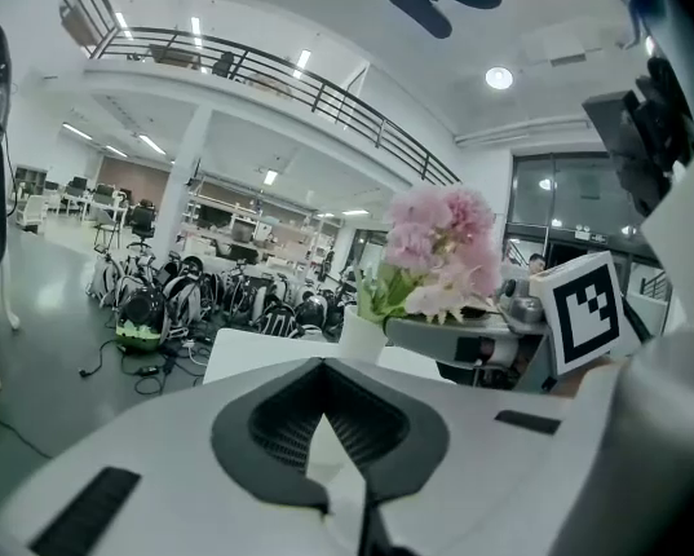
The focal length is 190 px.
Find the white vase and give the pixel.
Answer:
(363, 331)

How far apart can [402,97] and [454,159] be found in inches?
78.11

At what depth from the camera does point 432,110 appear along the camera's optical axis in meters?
3.427

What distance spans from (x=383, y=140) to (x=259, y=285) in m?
3.331

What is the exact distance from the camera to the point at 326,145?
8.112ft

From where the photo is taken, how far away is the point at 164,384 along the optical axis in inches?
30.43

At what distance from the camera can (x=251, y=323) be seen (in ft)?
5.882

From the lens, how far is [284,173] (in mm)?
4043

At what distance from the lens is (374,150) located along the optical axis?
276.6 cm

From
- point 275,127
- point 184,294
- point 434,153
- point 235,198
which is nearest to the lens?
point 184,294

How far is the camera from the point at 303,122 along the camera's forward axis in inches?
85.36

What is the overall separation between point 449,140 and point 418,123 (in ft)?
3.627

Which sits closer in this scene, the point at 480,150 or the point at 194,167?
the point at 194,167

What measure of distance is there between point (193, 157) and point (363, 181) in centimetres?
282.4

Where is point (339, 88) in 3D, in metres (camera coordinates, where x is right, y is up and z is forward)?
(-0.023, 3.097, 2.391)

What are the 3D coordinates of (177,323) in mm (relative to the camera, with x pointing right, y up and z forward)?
(-1275, -379, 1152)

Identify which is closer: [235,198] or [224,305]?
[224,305]

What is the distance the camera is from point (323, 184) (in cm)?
425.7
